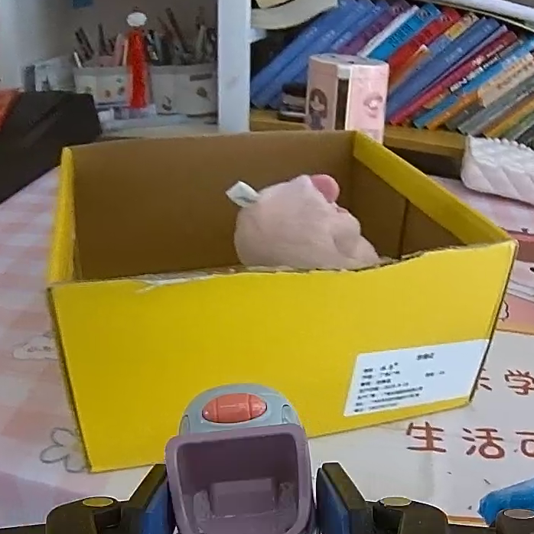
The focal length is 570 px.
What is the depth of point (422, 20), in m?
0.689
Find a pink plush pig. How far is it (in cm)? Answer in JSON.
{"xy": [304, 232], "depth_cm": 33.0}
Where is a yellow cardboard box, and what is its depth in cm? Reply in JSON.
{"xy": [273, 347], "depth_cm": 27.7}
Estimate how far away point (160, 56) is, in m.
0.884
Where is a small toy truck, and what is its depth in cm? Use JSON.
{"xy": [240, 485], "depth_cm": 14.0}
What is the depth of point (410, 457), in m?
0.316
